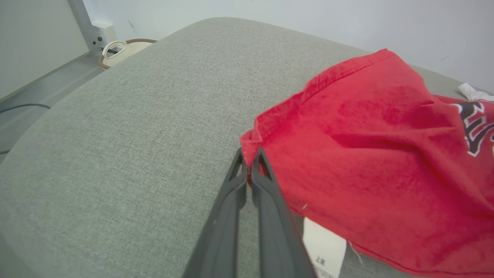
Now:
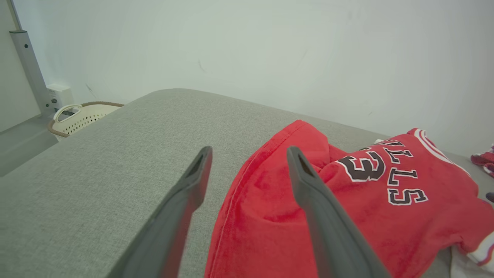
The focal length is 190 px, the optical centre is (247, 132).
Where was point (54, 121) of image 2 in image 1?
[104, 57]
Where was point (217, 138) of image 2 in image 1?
[281, 62]
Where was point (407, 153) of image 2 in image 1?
out of view
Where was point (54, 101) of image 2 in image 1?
[100, 39]
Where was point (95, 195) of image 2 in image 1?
[166, 106]
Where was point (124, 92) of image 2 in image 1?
[166, 28]
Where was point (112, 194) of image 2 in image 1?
[183, 106]
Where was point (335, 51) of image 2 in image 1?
out of view
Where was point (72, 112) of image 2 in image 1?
[116, 50]
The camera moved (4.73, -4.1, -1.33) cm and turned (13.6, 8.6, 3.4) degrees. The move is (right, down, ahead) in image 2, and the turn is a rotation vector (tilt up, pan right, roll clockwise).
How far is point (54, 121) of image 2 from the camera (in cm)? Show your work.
Same point in image 1: (104, 57)
Lens distortion: too large to triangulate
Estimated depth ≈ 56.2 cm
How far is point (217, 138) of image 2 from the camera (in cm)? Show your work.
Same point in image 1: (281, 62)
Lens distortion: small
Corrected for the turn = (281, 62) rotated by (-13.6, -8.6, -3.4) degrees = (248, 110)
Shift in x = 248 - 217 = 31 px
Pixels from centre = 248 - 247 = 1 px
Depth = (focal length · move right - pixels from centre · move ahead) / shift = (190 · 4.73 - 1 · (-1.33)) / 31 = (898.7 - (-1.33)) / 31 = 900.03 / 31 = 29.0 cm
